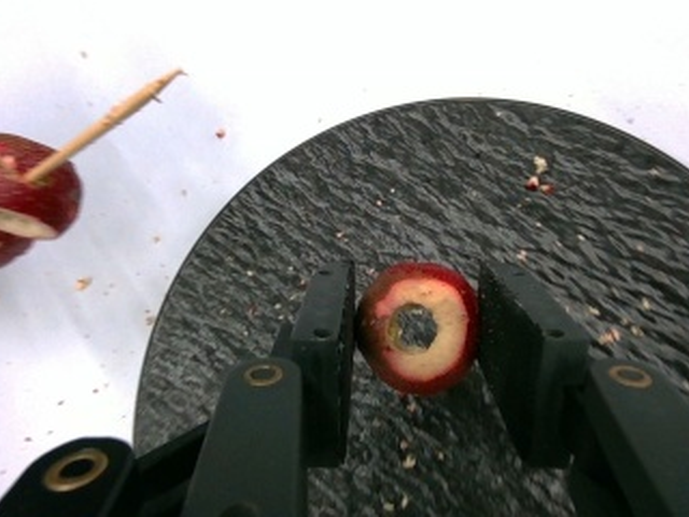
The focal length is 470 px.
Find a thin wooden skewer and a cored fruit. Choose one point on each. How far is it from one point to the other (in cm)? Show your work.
Thin wooden skewer: at (46, 166), depth ≈ 12.3 cm
Cored fruit: at (418, 285), depth ≈ 9.9 cm
Gap in the image plane ≈ 10.1 cm
Depth gap = 12.3 - 9.9 = 2.4 cm
Distance = √(gap in the image plane² + depth gap²) = √(10.1² + 2.4²) = 10.4 cm
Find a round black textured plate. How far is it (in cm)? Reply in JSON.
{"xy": [397, 188], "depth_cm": 17.2}
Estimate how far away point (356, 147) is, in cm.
17.5
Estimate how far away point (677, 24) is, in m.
0.183
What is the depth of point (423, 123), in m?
0.171
